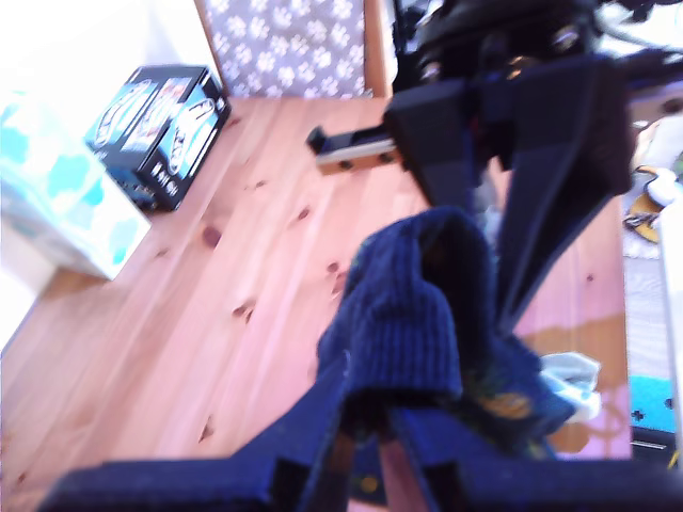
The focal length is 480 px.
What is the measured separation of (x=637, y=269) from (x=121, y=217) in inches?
50.73

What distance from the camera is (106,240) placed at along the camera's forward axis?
64.5cm

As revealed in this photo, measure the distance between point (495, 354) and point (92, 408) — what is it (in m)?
0.568

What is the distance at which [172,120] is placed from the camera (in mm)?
703

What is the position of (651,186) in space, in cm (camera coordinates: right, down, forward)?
(85.8, -21.5, 137.5)

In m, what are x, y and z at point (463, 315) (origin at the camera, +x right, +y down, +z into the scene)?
(0.030, 0.014, 0.125)

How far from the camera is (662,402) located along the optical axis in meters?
1.094

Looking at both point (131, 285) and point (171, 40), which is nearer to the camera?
point (131, 285)

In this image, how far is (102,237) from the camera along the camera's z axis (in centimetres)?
63.8

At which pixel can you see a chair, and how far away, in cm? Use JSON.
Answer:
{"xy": [288, 48], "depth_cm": 82.1}

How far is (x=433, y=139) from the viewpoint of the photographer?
163 mm

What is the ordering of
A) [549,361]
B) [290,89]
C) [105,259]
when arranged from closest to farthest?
[549,361], [105,259], [290,89]

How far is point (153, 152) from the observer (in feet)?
2.206

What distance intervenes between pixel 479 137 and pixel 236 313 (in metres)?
0.477

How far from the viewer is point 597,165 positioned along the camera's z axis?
0.165 metres

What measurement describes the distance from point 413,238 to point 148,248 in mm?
654

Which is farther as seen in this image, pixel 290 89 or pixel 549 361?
pixel 290 89

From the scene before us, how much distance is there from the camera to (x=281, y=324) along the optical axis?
22.74 inches
